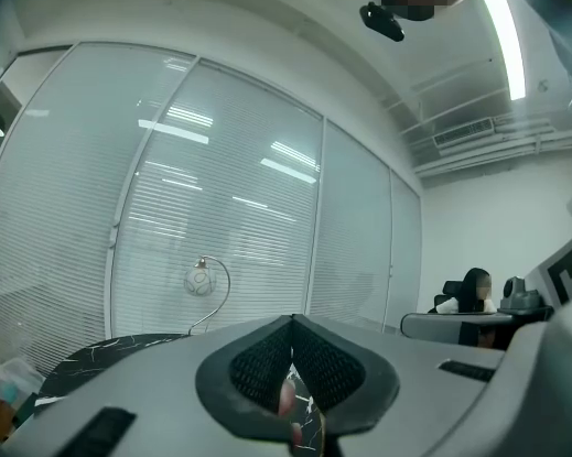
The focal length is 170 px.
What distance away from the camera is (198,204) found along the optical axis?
0.79m

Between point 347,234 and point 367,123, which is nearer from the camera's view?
point 347,234

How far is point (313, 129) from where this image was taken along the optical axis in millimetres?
1205

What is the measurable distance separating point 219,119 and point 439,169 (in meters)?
2.81

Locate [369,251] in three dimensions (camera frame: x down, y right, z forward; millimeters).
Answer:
(202, 727, 1338)

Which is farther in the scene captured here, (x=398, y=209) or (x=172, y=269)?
(x=398, y=209)

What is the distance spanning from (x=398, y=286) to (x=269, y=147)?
1851 millimetres

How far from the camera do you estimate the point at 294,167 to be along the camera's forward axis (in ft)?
3.54

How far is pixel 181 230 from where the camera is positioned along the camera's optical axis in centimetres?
74.1

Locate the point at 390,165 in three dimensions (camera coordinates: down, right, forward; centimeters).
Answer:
(-75.3, 123.3, 169.6)

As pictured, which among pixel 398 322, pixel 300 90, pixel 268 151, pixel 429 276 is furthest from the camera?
pixel 429 276

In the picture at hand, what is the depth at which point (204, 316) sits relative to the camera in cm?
74.3

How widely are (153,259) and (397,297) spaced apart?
2113 mm

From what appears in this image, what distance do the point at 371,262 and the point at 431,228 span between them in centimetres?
150.7

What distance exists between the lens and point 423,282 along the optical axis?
1.83 metres

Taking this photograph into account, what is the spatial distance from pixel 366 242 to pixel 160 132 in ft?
5.35

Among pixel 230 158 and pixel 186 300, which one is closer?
pixel 186 300

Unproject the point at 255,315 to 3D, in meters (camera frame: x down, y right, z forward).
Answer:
(0.489, -0.177, 0.865)

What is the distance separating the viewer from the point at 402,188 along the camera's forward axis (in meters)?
1.81

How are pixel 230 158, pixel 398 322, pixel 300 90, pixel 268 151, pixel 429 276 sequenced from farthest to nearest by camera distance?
pixel 429 276, pixel 398 322, pixel 300 90, pixel 268 151, pixel 230 158

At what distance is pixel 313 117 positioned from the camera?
1227mm

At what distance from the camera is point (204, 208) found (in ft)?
2.63

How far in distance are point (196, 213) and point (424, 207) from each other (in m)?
2.88
